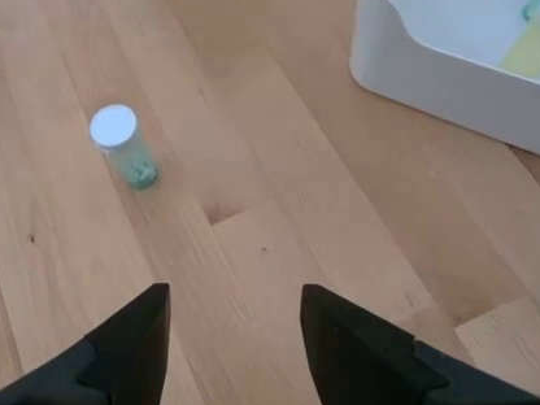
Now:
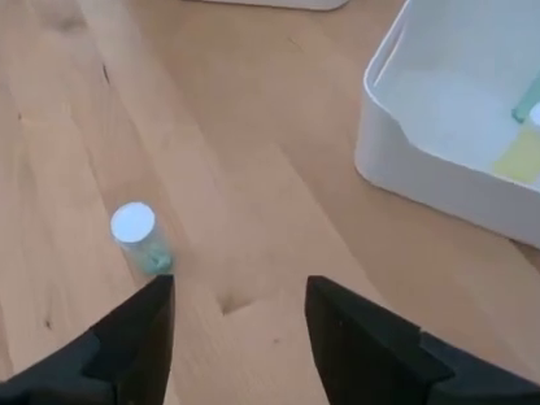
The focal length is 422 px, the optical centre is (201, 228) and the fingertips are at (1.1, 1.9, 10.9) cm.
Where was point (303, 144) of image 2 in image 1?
[295, 48]
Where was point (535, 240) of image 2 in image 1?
[534, 145]
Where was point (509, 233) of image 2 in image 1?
[506, 138]
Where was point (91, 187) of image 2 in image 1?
[71, 98]
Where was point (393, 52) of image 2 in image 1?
out of view
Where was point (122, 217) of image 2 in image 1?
[102, 121]
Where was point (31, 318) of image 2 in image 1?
[15, 235]
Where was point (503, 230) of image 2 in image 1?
[500, 135]
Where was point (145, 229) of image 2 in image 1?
[126, 133]
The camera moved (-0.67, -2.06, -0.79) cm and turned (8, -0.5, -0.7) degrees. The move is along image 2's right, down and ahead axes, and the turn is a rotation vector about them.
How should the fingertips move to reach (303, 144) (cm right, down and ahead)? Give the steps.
Match in image 1: (295, 48)
Lens distortion: small
Corrected for the turn = (295, 48) rotated by (-8, 0.5, 0.7) degrees = (296, 115)
Disparity in y = 115 − 144 = -29 px
Pixels from centre = 115 − 228 = -113 px
Depth = (focal length × move down − pixels from centre × move ahead) / disparity = (422 × (-2.06) − (-113) × (-0.79)) / (-29) = (-869.32 − 89.27) / (-29) = -958.59 / (-29) = 33.1 cm
Right of the camera = (x − centre x) × depth / focal length = (303 − 201) × 33.1 / 422 = 8.0 cm
Down from the camera = (y − centre y) × depth / focal length = (144 − 228) × 33.1 / 422 = -6.6 cm
From the fingertips = (right, down, depth) − fingertips = (8.0, -6.6, 33.1) − (1.1, 1.9, 10.9) = (6.9, -8.5, 22.2) cm
Would the fingertips close on that exact spot? no
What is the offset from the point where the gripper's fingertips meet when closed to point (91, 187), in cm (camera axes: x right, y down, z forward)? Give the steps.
Match in image 1: (71, 98)
Lens distortion: small
Corrected for the turn = (71, 98) rotated by (-8, 0.5, 0.7) degrees = (80, 159)
Disparity in y = 159 − 187 = -28 px
Pixels from centre = 159 − 228 = -69 px
Depth = (focal length × move down − pixels from centre × move ahead) / disparity = (422 × (-2.06) − (-69) × (-0.79)) / (-28) = (-869.32 − 54.51) / (-28) = -923.83 / (-28) = 33.0 cm
Right of the camera = (x − centre x) × depth / focal length = (91 − 201) × 33.0 / 422 = -8.6 cm
Down from the camera = (y − centre y) × depth / focal length = (187 − 228) × 33.0 / 422 = -3.2 cm
From the fingertips = (right, down, depth) − fingertips = (-8.6, -3.2, 33.0) − (1.1, 1.9, 10.9) = (-9.7, -5.1, 22.1) cm
Would the fingertips close on that exact spot? no
